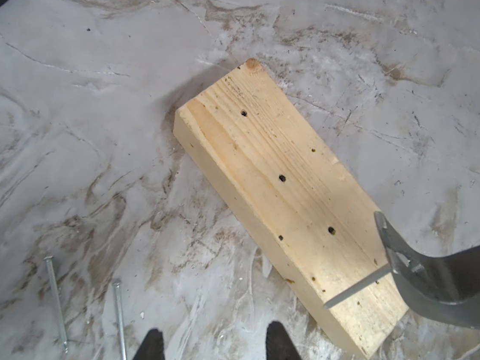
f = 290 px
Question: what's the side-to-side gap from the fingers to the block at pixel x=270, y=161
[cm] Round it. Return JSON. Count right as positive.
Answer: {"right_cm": 5}

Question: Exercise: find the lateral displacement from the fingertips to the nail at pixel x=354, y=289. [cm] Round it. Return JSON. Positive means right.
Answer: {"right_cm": 10}

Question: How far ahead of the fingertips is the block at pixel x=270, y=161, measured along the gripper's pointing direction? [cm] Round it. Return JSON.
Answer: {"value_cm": 13}

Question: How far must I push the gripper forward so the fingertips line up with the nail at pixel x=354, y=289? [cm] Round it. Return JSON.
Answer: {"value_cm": 8}

